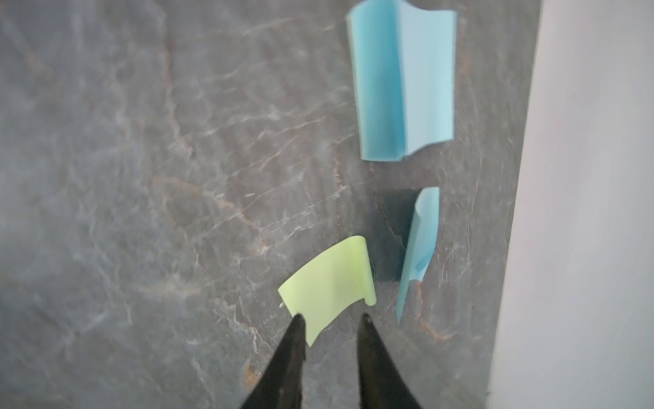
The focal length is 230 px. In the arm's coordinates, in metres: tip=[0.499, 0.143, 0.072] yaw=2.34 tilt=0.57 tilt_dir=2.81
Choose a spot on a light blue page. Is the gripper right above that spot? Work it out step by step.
Light blue page: at (419, 248)
Where the gripper would land: (285, 267)
Error right in the picture ≈ 0.113 m
Error up in the picture ≈ -0.008 m, ignoring height (the point only appears above the landing spot because of the viewpoint)
Picture right, in the arm's axes = (cos(yaw), sin(yaw)) = (cos(2.34), sin(2.34)) = (-0.696, 0.718)
Picture up, in the arm's axes = (-sin(yaw), cos(yaw)) = (-0.718, -0.696)
Move = error right * picture right + error up * picture up = 0.113 * (-0.696, 0.718) + (-0.008) * (-0.718, -0.696) = (-0.073, 0.087) m
New position = tip + move = (0.499, 0.143) + (-0.073, 0.087) = (0.426, 0.230) m
Length of the move = sqrt((-0.073)^2 + 0.087^2) = 0.114 m
Lined up (within 0.02 m)? 0.114 >= 0.02, so no
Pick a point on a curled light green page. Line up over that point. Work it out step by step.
Curled light green page: at (329, 283)
Where the gripper would land: (285, 267)
Error right in the picture ≈ 0.031 m
Error up in the picture ≈ -0.019 m
Picture right, in the arm's axes = (cos(yaw), sin(yaw)) = (cos(2.34), sin(2.34)) = (-0.696, 0.718)
Picture up, in the arm's axes = (-sin(yaw), cos(yaw)) = (-0.718, -0.696)
Move = error right * picture right + error up * picture up = 0.031 * (-0.696, 0.718) + (-0.019) * (-0.718, -0.696) = (-0.008, 0.035) m
New position = tip + move = (0.499, 0.143) + (-0.008, 0.035) = (0.491, 0.178) m
Length of the move = sqrt((-0.008)^2 + 0.035^2) = 0.036 m
Lined up to begin with (within 0.02 m)? 0.036 >= 0.02, so no
